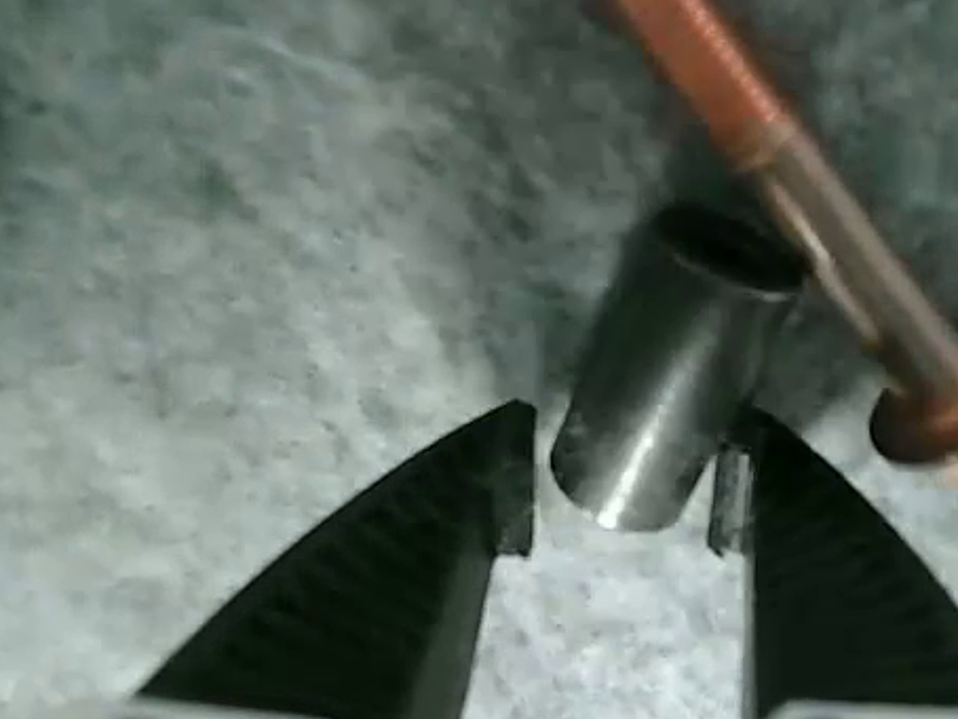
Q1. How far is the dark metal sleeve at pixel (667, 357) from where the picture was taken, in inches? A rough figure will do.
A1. The depth is 4 inches.

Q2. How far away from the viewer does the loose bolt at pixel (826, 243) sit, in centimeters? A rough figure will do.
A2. I'd say 10 centimeters.

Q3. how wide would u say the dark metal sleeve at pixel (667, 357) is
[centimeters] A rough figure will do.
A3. Something like 2 centimeters.

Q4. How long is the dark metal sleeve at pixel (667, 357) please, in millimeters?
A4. Roughly 38 millimeters at its longest.

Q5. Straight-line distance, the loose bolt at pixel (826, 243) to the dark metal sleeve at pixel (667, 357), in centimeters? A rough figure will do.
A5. About 2 centimeters.

